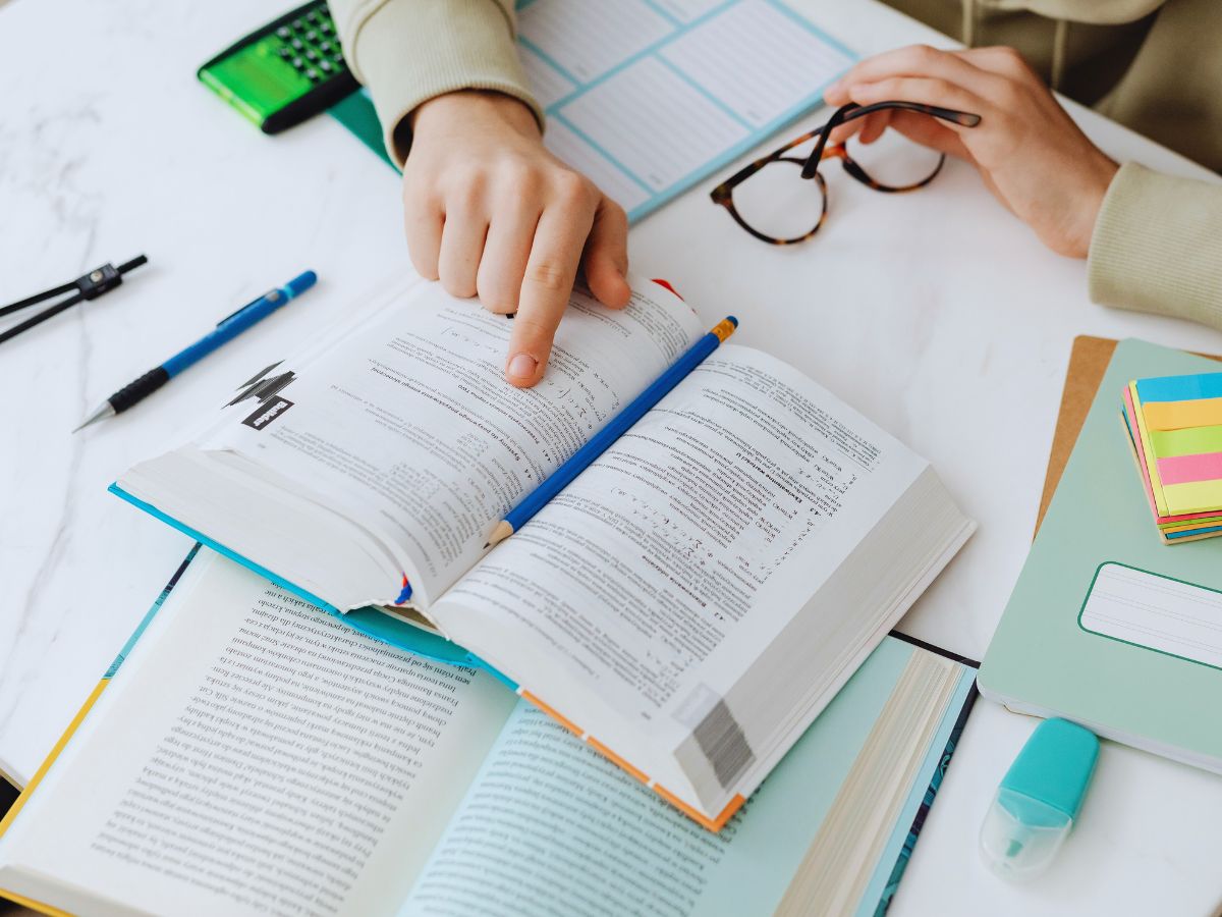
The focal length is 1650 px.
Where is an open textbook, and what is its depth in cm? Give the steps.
Pixel: (616, 556)
Endpoints: (140, 465), (909, 599)
Size in the image = sqrt((909 - 140)^2 + (599 - 465)^2) = 781 px
Actual size: about 33.0 cm
Distance from the camera = focal length * actual size / size in the image = 1650 * 33.0 / 781 = 69.7 cm
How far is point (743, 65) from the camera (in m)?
0.952
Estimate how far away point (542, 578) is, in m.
0.664
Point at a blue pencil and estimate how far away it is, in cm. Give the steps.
Pixel: (611, 430)
Endpoints: (484, 545), (735, 318)
Size in the image = sqrt((735 - 484)^2 + (545 - 318)^2) = 338 px
Actual size: about 15.1 cm
Distance from the camera = focal length * actual size / size in the image = 1650 * 15.1 / 338 = 73.7 cm
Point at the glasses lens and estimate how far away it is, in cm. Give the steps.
Pixel: (780, 201)
Endpoints: (733, 192), (823, 209)
Size in the image = sqrt((823 - 733)^2 + (209 - 192)^2) = 92 px
Actual size: about 4.9 cm
Distance from the camera = focal length * actual size / size in the image = 1650 * 4.9 / 92 = 87.9 cm
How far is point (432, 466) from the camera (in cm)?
69.1
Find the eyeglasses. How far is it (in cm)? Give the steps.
Pixel: (808, 200)
Endpoints: (729, 212), (979, 116)
Size in the image = sqrt((979 - 729)^2 + (212 - 116)^2) = 268 px
Actual size: about 14.4 cm
Distance from the camera = focal length * actual size / size in the image = 1650 * 14.4 / 268 = 88.7 cm
